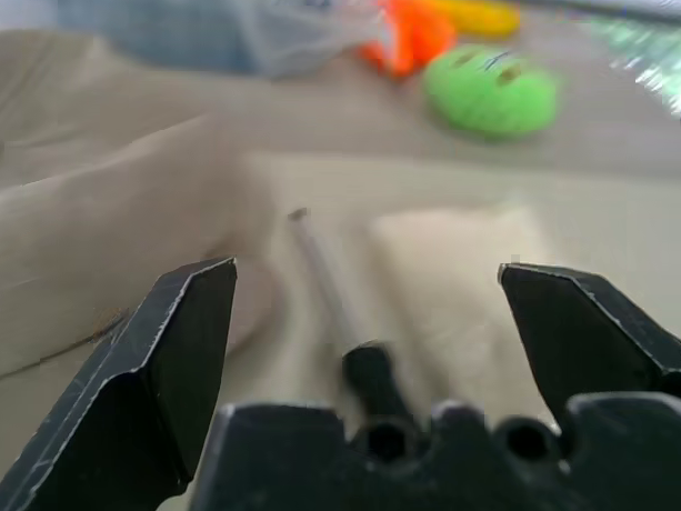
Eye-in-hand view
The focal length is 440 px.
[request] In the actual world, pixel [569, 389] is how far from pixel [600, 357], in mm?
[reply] 10 millimeters
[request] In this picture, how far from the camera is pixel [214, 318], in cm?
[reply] 8.4 centimeters
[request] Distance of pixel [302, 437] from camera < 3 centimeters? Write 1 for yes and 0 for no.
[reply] 0
